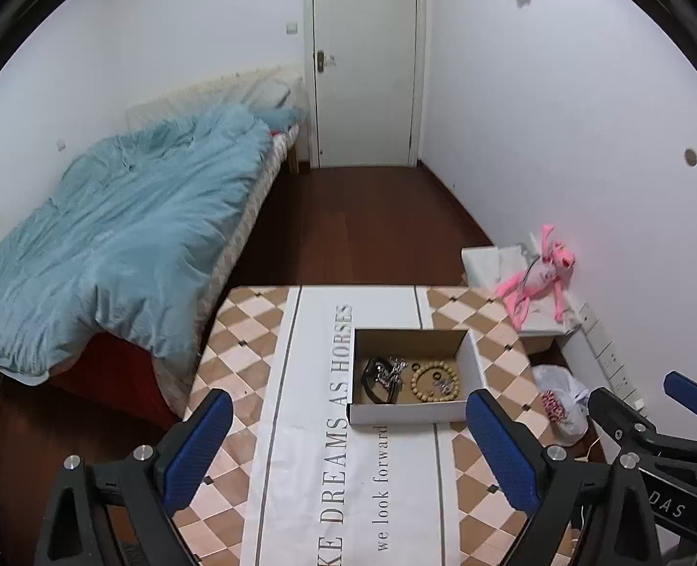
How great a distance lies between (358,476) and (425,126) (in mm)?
2476

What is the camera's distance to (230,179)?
78.0 centimetres

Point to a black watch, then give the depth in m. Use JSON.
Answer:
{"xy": [374, 372], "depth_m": 0.421}

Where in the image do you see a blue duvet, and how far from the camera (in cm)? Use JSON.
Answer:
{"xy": [121, 241], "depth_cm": 43.4}

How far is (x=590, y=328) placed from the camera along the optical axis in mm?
707

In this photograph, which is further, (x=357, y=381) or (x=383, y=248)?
(x=383, y=248)

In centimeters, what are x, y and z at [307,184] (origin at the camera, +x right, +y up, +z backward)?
(-30.9, 75.5, -212.8)

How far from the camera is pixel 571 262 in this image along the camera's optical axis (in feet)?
2.506

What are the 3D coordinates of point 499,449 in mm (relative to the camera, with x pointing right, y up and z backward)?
(50, -54, -76)

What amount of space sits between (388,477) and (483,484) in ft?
0.436

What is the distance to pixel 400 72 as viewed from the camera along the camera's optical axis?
73.34 inches

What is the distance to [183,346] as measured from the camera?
17.19 inches

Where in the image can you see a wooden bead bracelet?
[432,381]

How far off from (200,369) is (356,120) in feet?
7.502

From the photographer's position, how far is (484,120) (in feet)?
4.079

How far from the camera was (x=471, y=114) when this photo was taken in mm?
1358

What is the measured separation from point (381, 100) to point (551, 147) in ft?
5.349

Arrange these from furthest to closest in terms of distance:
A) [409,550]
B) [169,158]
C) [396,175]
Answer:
1. [396,175]
2. [169,158]
3. [409,550]

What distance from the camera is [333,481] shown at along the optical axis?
30.6 cm

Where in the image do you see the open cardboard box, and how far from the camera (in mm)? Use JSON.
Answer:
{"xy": [409, 414], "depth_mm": 338}

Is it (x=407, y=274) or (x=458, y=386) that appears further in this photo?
(x=407, y=274)
